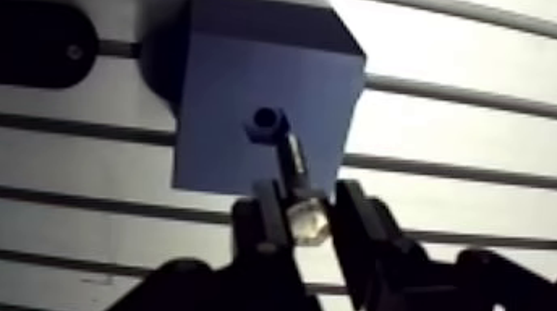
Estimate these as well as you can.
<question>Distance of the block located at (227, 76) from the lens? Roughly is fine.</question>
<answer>approx. 25 centimeters</answer>
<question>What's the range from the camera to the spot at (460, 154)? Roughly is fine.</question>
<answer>approx. 37 centimeters</answer>
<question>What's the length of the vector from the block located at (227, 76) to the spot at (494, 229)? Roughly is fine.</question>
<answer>approx. 24 centimeters</answer>
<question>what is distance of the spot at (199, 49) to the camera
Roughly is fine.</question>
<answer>approx. 25 centimeters</answer>
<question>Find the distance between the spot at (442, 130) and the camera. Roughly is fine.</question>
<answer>approx. 36 centimeters</answer>
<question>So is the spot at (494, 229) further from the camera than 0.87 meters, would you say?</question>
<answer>no</answer>
